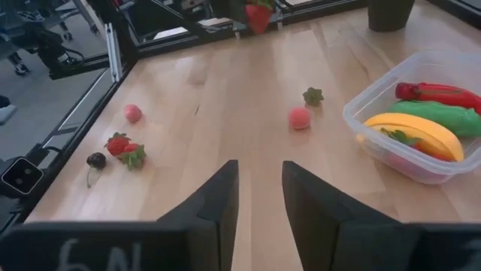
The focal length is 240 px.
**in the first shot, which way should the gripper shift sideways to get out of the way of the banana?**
left

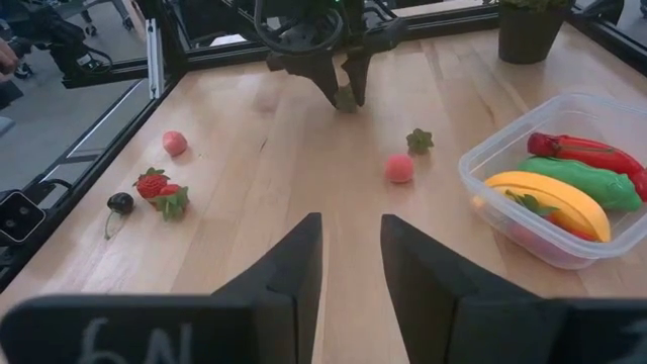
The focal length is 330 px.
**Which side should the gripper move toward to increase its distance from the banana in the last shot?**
left

